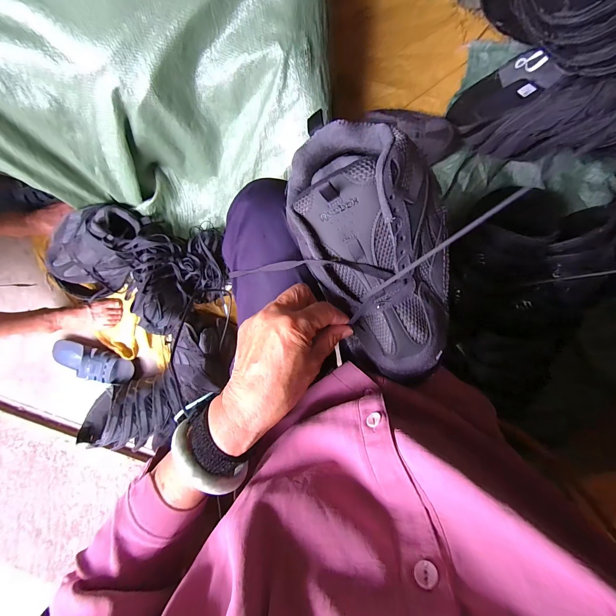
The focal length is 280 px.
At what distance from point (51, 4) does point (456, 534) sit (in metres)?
0.76

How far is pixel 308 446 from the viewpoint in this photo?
10.31 inches

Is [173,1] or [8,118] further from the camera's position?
[8,118]

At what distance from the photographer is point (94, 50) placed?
0.42 metres

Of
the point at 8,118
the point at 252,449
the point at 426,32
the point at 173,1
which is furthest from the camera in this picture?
the point at 426,32

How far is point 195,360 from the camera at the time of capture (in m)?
0.66

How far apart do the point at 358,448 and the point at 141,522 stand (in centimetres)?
18.7

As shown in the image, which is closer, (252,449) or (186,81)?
(252,449)

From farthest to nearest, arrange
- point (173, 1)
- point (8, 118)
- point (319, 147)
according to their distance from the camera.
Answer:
point (8, 118), point (173, 1), point (319, 147)

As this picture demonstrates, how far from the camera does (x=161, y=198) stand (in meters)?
0.71

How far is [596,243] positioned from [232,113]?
2.561 feet

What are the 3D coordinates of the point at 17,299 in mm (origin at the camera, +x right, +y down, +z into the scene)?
(-826, -25, 805)

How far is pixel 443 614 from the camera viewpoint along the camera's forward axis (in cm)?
14.1

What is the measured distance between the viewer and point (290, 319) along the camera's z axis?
0.23 m

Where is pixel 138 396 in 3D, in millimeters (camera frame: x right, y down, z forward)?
(-429, 223, 716)

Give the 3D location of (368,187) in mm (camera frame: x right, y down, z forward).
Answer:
(49, -97, 228)

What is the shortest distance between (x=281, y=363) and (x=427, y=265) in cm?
16.8

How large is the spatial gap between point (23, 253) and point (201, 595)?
1.03 metres

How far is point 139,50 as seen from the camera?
1.423 feet

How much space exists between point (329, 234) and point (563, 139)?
0.62 metres

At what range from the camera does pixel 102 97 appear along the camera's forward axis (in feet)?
1.53

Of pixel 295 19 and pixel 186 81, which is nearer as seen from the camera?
pixel 295 19

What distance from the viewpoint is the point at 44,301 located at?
0.82 meters
